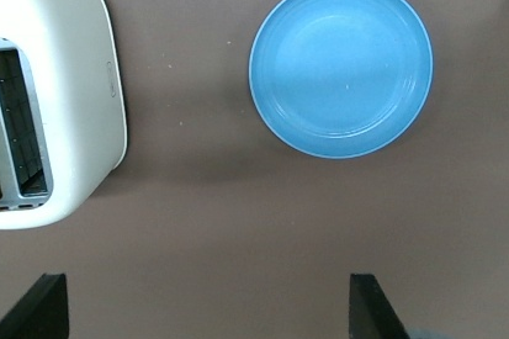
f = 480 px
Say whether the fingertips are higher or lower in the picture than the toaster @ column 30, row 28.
lower

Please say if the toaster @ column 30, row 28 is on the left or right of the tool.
left

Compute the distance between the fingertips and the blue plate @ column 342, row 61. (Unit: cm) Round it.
40

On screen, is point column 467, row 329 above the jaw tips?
no

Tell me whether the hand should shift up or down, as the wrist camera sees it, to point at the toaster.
up

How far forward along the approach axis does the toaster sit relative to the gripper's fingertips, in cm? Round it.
23

